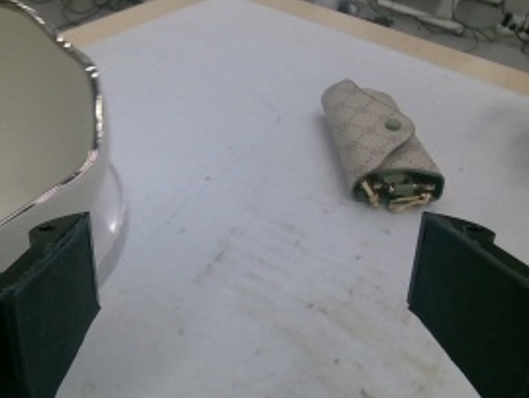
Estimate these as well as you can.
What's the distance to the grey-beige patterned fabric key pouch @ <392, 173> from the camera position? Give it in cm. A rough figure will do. 27 cm.
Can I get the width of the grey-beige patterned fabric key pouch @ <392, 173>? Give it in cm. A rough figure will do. 6 cm.
